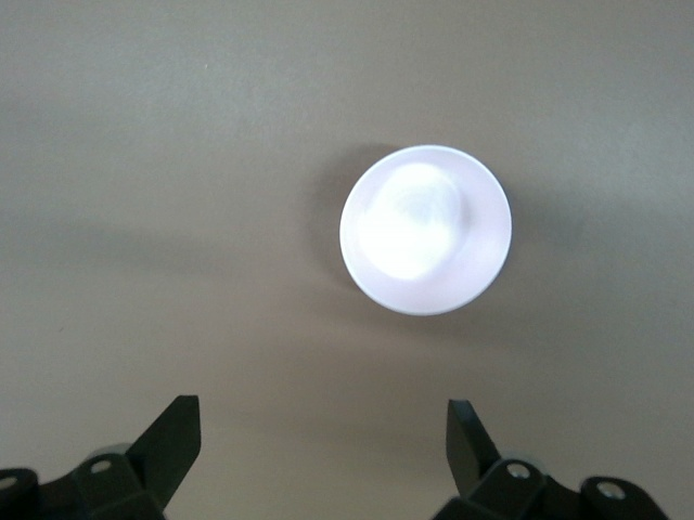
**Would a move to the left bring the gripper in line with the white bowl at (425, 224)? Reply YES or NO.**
NO

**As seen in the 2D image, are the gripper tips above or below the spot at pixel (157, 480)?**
above

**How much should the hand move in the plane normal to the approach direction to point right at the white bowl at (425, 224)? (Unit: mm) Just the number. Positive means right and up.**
[69, 79]

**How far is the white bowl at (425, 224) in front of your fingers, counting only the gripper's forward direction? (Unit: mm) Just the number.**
174

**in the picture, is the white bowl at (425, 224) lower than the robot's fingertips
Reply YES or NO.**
NO

